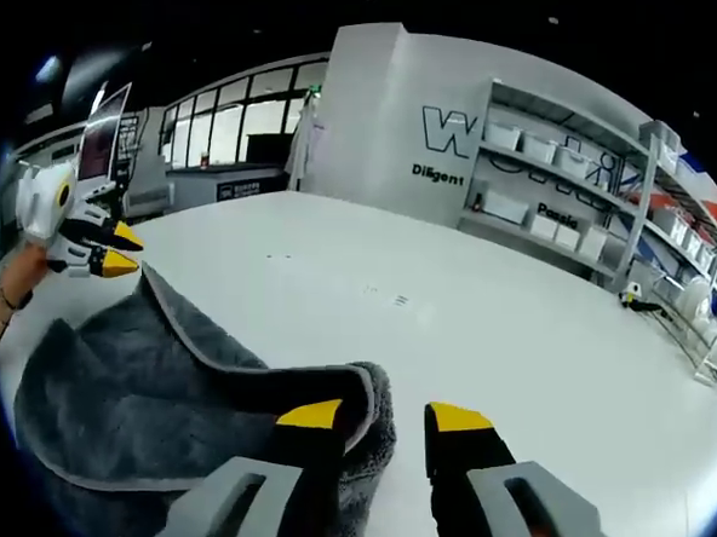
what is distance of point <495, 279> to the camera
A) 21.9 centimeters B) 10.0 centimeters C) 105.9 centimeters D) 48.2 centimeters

D

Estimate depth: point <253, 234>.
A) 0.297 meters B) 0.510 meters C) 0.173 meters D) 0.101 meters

B

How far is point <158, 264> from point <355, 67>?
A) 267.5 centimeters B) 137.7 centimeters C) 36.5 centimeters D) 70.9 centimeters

A

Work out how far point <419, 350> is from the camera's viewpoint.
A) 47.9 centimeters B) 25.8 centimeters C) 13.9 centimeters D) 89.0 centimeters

B

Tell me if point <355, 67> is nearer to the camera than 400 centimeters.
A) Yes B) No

A

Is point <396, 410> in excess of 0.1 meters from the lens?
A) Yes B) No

A

